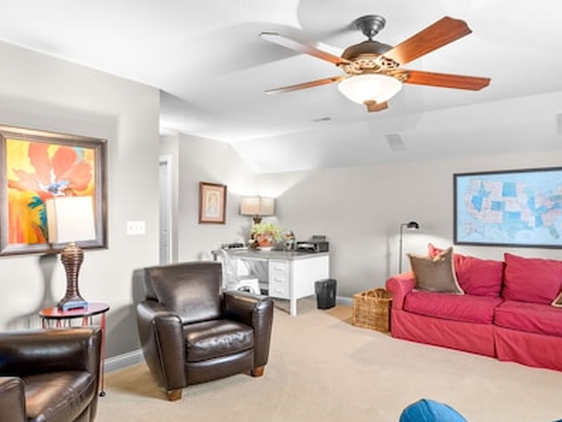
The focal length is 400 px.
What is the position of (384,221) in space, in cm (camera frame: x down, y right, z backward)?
(15, 143, -538)

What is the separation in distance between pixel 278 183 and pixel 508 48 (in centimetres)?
435

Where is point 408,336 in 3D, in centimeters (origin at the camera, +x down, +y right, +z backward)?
(129, 132, -401)

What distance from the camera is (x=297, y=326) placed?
463 cm

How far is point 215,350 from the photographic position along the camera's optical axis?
2963 millimetres

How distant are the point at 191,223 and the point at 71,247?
282 cm

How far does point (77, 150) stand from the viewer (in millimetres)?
3322

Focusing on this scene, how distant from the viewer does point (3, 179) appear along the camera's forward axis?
2976mm

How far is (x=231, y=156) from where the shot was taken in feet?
21.0

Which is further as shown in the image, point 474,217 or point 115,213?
point 474,217

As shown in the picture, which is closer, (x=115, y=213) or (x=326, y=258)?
(x=115, y=213)

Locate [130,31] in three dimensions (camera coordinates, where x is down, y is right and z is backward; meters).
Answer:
(-1.13, -0.93, -2.68)

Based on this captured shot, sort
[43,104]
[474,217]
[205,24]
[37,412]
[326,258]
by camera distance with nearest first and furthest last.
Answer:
[37,412] → [205,24] → [43,104] → [474,217] → [326,258]

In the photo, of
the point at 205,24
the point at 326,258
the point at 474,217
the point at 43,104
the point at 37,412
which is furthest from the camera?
the point at 326,258

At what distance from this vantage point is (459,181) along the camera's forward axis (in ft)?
15.4

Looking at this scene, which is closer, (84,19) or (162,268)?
(84,19)

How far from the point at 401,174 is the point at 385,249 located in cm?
104

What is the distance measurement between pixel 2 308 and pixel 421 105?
392 cm

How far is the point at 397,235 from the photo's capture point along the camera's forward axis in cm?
525

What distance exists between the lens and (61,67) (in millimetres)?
3247

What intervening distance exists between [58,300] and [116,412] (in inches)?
39.1

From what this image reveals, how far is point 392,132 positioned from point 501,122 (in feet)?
4.08

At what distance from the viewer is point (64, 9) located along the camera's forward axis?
2433 millimetres
